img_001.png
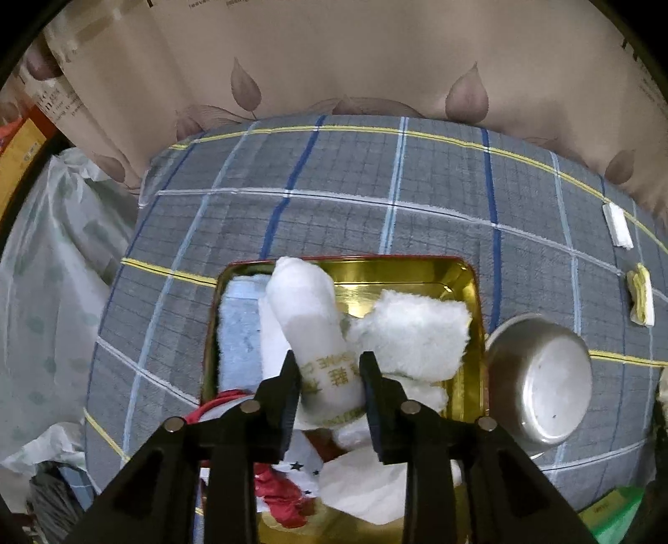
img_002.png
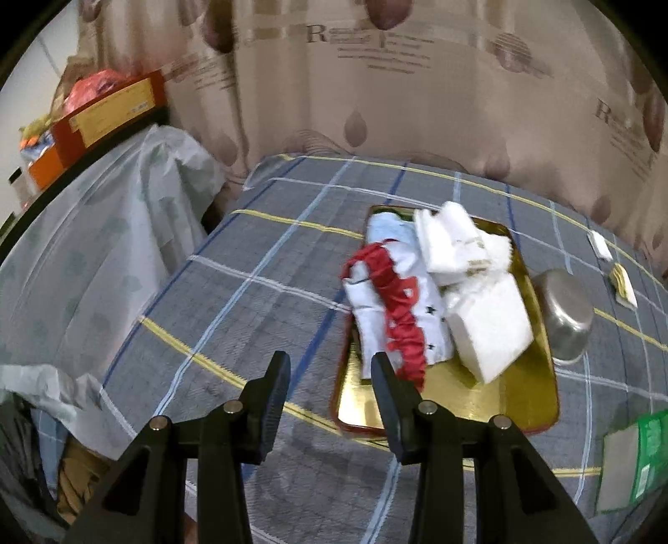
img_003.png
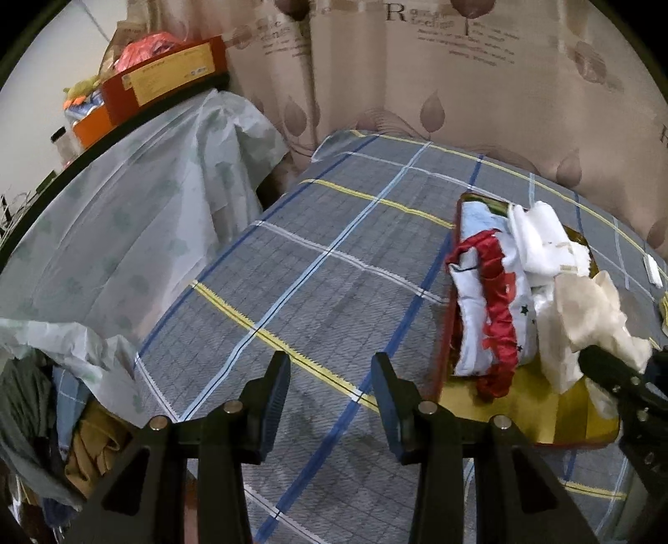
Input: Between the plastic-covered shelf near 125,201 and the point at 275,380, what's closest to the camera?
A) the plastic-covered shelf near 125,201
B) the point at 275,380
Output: B
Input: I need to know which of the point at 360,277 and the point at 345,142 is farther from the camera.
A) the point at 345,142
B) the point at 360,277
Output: A
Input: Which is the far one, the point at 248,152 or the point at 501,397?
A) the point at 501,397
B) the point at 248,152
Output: B
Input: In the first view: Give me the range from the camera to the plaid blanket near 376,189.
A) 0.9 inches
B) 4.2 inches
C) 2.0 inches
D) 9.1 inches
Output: D
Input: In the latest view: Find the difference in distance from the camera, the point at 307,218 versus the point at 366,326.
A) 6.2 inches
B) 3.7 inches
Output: B
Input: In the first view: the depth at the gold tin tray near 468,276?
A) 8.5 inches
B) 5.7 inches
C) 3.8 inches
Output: B
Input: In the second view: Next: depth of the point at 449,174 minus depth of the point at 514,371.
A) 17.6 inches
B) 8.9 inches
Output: B
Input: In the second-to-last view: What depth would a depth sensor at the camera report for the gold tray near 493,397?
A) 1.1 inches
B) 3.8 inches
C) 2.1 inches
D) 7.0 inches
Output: D
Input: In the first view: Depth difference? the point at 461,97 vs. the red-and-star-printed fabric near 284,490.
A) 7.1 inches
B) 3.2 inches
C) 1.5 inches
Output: B
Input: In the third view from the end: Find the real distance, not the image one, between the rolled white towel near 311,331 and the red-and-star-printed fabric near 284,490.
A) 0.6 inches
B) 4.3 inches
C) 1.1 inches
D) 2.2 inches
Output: B
